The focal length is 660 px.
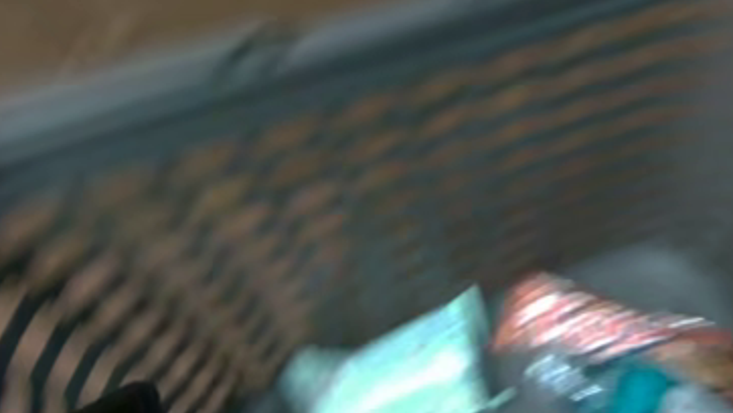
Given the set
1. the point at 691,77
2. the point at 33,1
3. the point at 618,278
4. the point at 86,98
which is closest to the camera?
the point at 86,98

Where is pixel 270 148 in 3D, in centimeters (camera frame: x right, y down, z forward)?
(-3.9, -2.5, 29.0)

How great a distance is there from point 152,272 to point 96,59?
16.7cm

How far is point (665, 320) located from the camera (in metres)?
0.413

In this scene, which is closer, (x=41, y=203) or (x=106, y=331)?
(x=41, y=203)

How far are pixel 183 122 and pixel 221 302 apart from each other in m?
0.129

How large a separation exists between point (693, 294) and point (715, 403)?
0.087m

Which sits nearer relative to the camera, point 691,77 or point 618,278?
point 691,77

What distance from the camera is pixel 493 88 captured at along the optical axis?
309 mm

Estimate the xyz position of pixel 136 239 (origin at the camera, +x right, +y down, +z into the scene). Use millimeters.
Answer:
(-98, 14, 307)

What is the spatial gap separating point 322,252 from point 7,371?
0.144 meters

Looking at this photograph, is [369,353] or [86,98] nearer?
[86,98]

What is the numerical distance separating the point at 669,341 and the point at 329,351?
217 millimetres

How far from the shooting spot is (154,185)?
28.6 cm

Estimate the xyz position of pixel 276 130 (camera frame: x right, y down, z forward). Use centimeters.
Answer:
(-3.6, -3.2, 28.2)

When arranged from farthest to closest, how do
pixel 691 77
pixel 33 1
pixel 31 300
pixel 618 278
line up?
pixel 618 278, pixel 33 1, pixel 691 77, pixel 31 300

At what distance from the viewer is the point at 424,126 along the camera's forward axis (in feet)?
1.021

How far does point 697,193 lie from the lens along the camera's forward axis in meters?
0.387

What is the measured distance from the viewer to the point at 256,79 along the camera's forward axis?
26.0 centimetres

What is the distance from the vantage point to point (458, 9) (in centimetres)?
27.4

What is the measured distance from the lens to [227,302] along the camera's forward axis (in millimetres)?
365

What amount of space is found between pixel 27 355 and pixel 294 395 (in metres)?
0.178

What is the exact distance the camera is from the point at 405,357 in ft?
1.377
